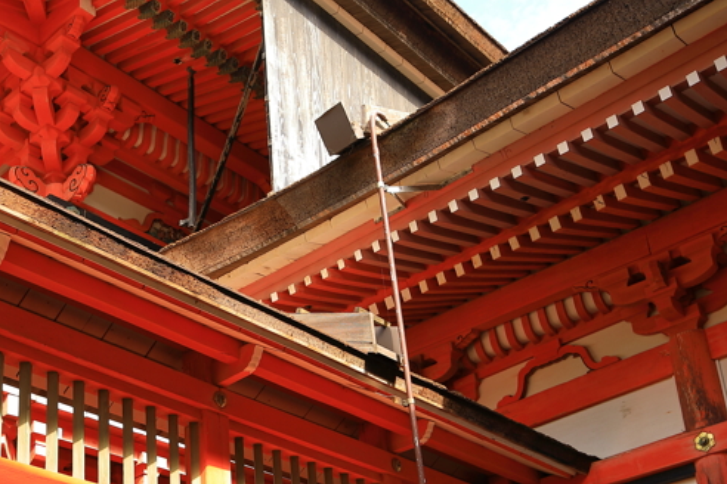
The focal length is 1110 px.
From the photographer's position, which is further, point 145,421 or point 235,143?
point 235,143

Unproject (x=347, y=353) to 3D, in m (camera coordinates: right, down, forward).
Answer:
(-0.09, 0.56, 5.66)

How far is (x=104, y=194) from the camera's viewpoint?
31.8 ft

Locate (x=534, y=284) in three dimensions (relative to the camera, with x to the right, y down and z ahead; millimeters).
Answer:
(1107, 268, 7537)

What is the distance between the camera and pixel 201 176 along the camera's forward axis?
9826 millimetres

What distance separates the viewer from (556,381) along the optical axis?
25.1ft

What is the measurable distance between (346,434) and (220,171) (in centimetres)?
374

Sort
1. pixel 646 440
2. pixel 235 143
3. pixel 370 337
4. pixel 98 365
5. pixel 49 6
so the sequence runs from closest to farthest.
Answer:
pixel 98 365
pixel 370 337
pixel 646 440
pixel 49 6
pixel 235 143

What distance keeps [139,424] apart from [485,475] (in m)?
2.71

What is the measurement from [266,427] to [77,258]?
1585mm

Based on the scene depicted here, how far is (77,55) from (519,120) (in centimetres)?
382

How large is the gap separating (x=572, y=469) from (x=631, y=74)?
2.40 metres

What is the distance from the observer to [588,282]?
7333 millimetres

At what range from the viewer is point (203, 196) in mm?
9934

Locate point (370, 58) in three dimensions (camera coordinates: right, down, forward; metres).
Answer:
(0.06, -1.63, 9.82)

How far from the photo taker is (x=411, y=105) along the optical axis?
1026cm

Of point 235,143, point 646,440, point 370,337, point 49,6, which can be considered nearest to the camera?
point 370,337

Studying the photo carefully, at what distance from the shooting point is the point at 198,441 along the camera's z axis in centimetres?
520

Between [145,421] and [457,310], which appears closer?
[145,421]

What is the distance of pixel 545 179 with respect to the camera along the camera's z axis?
679 cm

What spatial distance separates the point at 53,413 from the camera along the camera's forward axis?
4.51 m

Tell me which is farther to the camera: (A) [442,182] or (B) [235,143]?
(B) [235,143]

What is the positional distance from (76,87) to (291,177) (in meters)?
1.95
